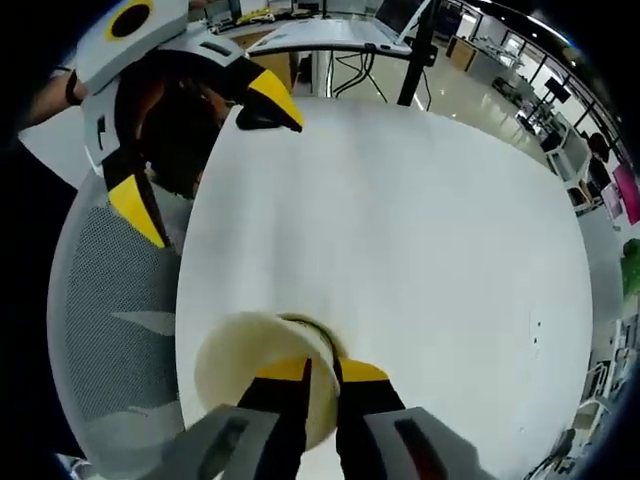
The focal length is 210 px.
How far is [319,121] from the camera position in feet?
1.05

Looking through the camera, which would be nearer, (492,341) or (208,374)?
(208,374)

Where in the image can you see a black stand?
(415, 50)

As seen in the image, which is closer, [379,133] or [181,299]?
[181,299]

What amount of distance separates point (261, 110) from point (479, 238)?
33.7cm

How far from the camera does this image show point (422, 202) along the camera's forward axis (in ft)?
0.91

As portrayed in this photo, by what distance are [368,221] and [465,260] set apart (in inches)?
6.19

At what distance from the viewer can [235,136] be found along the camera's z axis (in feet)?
1.01

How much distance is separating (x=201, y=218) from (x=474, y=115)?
9.092ft

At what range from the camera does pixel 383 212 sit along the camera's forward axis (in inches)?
10.58

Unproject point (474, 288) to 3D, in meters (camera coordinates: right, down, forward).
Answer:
(0.221, 0.045, 0.241)

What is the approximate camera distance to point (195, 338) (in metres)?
0.22

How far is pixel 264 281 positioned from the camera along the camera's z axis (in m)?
0.24

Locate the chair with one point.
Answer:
(110, 300)

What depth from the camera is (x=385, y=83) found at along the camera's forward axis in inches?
58.00

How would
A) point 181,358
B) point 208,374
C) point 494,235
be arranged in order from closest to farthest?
point 208,374 < point 181,358 < point 494,235

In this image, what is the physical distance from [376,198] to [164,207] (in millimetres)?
316

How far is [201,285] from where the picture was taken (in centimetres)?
23.6

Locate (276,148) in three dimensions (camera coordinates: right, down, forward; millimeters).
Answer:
(-71, -174, 299)
